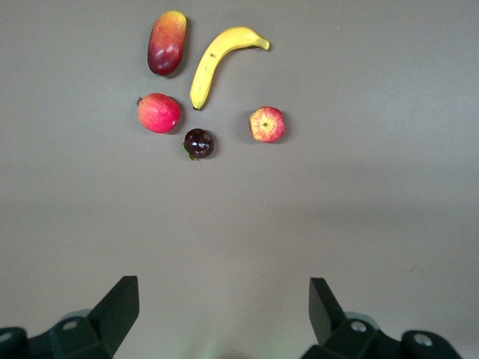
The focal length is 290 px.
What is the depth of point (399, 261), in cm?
62.8
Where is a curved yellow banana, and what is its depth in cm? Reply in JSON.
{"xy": [217, 58], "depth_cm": 55.2}
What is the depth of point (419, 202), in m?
0.601
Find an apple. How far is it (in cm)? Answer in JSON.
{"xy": [267, 123], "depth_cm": 53.9}
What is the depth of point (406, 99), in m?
0.568
